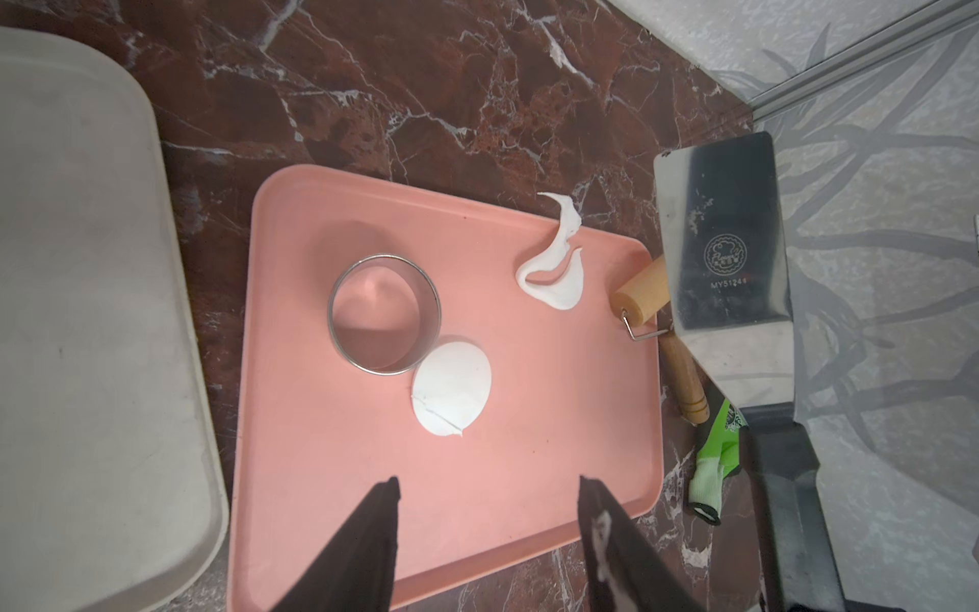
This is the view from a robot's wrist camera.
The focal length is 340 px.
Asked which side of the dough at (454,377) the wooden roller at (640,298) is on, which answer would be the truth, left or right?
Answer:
Right.
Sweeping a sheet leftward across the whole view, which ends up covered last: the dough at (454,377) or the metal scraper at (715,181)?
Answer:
The dough.
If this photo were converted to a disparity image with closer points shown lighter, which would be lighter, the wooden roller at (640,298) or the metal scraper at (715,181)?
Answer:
The metal scraper.
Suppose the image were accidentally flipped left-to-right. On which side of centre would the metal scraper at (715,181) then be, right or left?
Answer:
Left.
